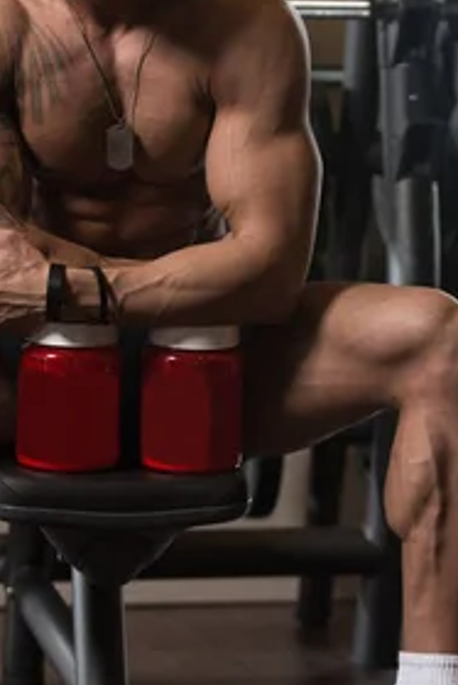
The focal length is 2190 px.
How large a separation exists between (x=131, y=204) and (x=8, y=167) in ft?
0.61

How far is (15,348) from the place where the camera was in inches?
101

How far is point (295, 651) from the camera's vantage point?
12.4 ft

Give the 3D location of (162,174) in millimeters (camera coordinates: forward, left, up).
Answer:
(2630, 79, 201)

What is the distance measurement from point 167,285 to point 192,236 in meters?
0.26

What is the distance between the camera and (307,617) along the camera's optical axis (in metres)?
4.04

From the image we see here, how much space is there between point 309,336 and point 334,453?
1.51 meters

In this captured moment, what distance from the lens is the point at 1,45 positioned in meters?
2.54

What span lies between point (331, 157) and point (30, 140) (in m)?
1.25

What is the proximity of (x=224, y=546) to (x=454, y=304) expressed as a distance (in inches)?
40.7

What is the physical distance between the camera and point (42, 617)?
10.2 ft

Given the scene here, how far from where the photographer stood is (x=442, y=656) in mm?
2540

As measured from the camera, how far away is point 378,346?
8.33 ft

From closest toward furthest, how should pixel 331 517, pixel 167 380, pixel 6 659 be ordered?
pixel 167 380 → pixel 6 659 → pixel 331 517

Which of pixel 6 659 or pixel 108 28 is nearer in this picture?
pixel 108 28

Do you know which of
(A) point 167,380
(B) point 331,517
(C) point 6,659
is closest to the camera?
(A) point 167,380

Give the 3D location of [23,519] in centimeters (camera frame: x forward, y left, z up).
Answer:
(242, 23, -20)

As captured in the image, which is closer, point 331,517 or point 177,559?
point 177,559

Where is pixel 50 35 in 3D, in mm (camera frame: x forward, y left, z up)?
(2571, 210, 362)

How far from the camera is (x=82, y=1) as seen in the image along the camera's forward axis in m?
2.59

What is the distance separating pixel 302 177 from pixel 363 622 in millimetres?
1287

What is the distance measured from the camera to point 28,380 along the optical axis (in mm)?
2450

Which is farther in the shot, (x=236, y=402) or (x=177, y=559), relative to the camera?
(x=177, y=559)
